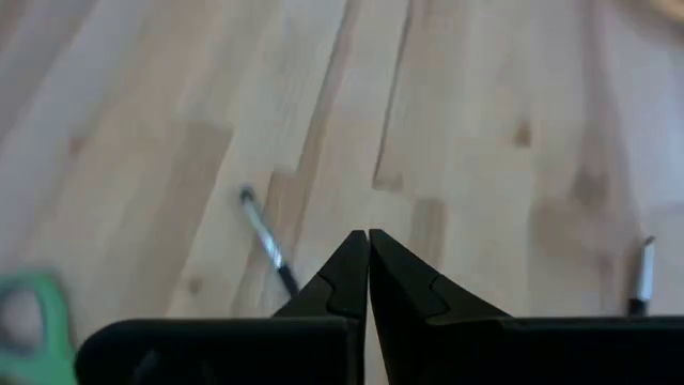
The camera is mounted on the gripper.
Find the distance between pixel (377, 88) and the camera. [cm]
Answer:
Roughly 22.2 centimetres.
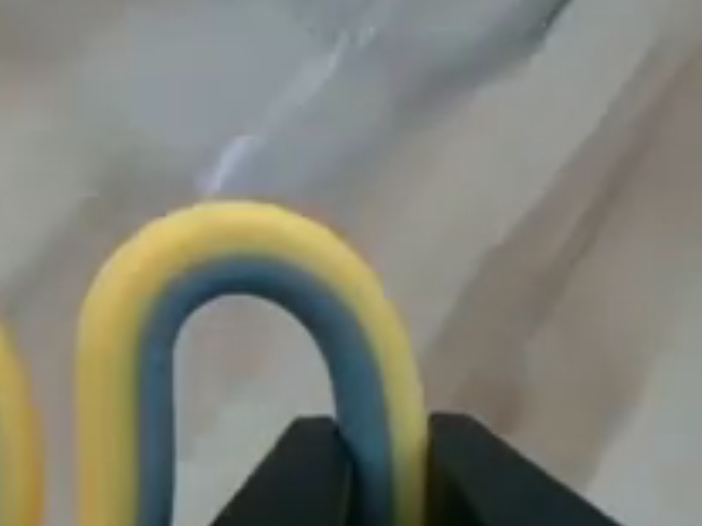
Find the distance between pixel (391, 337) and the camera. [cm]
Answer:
Roughly 9.7 centimetres.
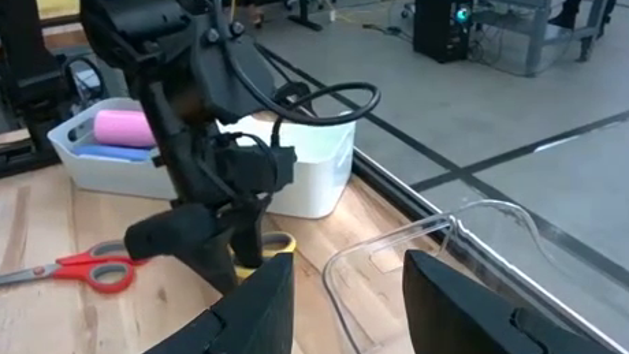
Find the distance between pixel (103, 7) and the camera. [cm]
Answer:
Roughly 32.0 centimetres.
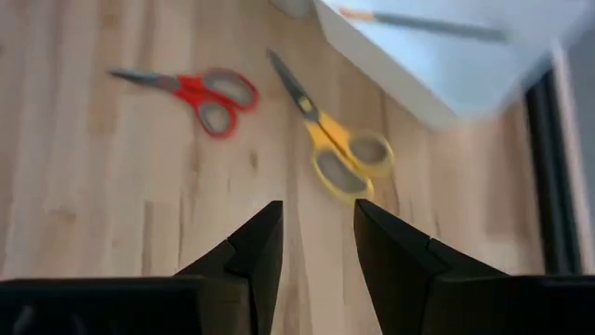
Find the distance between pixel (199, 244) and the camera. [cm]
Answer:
Roughly 32.9 centimetres.
